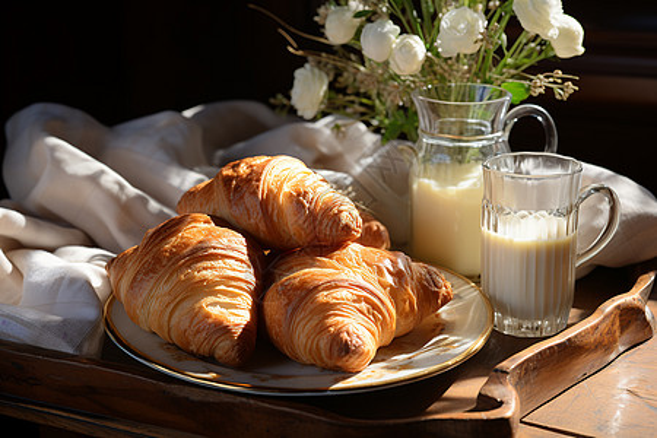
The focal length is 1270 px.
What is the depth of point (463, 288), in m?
0.959
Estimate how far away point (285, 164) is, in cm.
92.6
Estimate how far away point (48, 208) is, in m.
1.099
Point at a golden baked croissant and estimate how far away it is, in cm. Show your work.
Pixel: (348, 302)
Edge pixels: (264, 317), (450, 285)
Size in the image = √((450 − 264)² + (317 − 285)²) = 189 px
True size ≈ 12.5 cm
Distance from the camera = focal length × true size ÷ size in the image = 1270 × 12.5 ÷ 189 = 84.0 cm
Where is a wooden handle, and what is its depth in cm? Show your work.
Pixel: (568, 355)
Edge pixels: (478, 412), (654, 276)
Size in the image = √((654 − 478)² + (412 − 276)²) = 222 px
True size ≈ 15.2 cm
Distance from the camera = focal length × true size ÷ size in the image = 1270 × 15.2 ÷ 222 = 87.0 cm
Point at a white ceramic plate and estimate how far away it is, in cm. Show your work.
Pixel: (313, 380)
Edge pixels: (120, 348), (485, 342)
Size in the image = √((485 − 120)² + (348 − 342)²) = 365 px
True size ≈ 24.5 cm
Distance from the camera = focal length × true size ÷ size in the image = 1270 × 24.5 ÷ 365 = 85.2 cm
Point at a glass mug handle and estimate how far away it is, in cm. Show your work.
Pixel: (608, 225)
Edge pixels: (590, 259), (605, 186)
Size in the image = √((605 − 590)² + (259 − 186)²) = 75 px
True size ≈ 5.5 cm
Distance from the camera = focal length × true size ÷ size in the image = 1270 × 5.5 ÷ 75 = 93.1 cm
